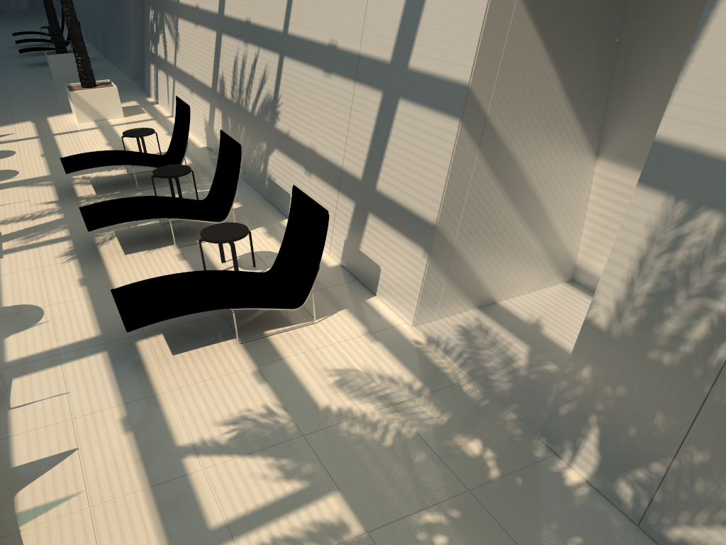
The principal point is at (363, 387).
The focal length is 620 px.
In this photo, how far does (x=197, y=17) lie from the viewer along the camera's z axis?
11617 mm

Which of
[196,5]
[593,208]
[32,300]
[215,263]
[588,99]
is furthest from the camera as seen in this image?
[196,5]

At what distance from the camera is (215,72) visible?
36.2ft

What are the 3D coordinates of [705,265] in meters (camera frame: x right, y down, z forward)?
(1.97, -0.70, 3.55)

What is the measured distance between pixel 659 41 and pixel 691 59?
2206 millimetres

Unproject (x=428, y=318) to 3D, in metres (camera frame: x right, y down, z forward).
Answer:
(0.67, -0.71, 6.34)

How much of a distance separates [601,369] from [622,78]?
3.18 m

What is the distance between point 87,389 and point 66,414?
1.19 feet

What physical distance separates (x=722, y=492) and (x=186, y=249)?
21.9ft

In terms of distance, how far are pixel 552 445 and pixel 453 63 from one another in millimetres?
3344

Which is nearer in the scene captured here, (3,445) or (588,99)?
(3,445)

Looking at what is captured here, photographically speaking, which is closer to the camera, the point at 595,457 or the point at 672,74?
the point at 595,457

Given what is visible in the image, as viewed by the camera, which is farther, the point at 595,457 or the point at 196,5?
the point at 196,5

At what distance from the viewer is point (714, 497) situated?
3648 millimetres

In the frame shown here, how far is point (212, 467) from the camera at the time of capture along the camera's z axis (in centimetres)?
471

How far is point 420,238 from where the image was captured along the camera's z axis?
6.01 m

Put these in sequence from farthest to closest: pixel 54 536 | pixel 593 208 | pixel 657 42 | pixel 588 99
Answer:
1. pixel 593 208
2. pixel 588 99
3. pixel 657 42
4. pixel 54 536

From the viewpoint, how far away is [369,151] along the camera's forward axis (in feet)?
21.9

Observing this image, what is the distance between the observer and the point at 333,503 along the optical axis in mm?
4380

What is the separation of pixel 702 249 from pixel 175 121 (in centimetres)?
935

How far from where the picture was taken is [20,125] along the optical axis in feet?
45.0

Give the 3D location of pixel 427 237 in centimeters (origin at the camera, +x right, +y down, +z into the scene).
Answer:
(62, -143, 590)

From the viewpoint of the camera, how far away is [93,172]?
10.8m
